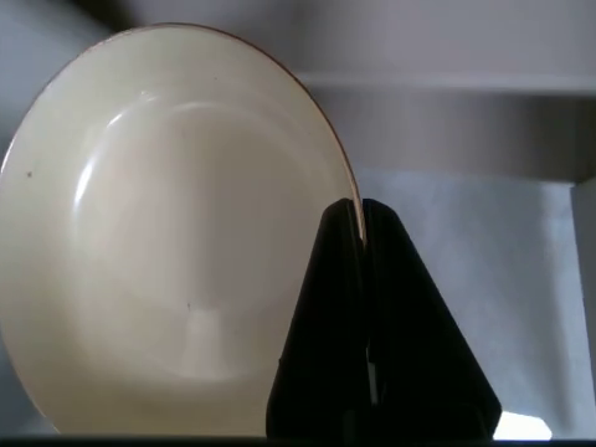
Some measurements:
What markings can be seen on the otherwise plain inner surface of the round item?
It has a couple of tiny dark specks.
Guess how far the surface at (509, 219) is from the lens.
0.609 metres
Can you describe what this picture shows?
A close-up view shows black gripper fingers at the brown-edged rim of a cream-coloured bowl or dish, with blurry grey surfaces behind it.
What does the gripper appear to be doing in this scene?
It appears to be gripping a dish by its rim, perhaps to move it or put it down.
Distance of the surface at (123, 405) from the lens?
0.153 metres
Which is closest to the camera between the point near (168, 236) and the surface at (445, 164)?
the point near (168, 236)
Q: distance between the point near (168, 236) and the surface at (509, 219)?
0.582 metres
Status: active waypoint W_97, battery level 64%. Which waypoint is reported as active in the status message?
Waypoint W_97
